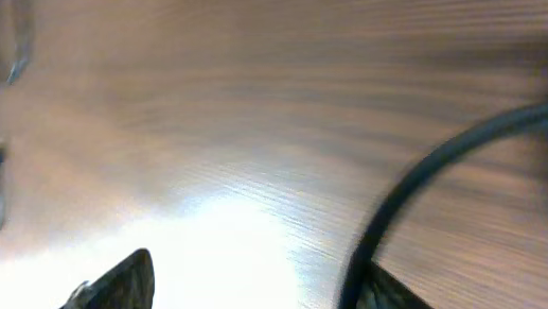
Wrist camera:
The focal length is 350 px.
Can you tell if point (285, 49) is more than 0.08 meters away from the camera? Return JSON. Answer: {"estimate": true}
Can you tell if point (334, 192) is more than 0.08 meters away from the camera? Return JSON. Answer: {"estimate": true}
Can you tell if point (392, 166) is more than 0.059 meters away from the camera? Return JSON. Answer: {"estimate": true}
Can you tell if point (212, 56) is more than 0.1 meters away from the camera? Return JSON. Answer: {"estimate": true}
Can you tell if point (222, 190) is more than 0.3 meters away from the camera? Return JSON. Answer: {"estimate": false}
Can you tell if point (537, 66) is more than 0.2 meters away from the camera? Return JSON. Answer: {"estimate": false}
